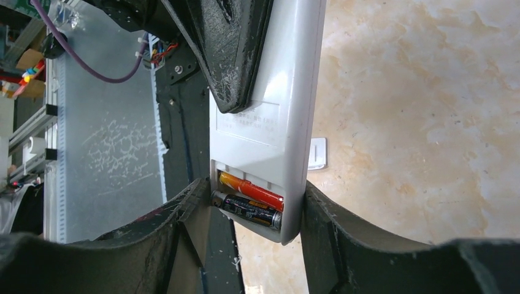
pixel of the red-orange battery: 260,194
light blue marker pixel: no light blue marker visible
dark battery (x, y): 248,210
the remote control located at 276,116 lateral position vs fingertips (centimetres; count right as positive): 1.0
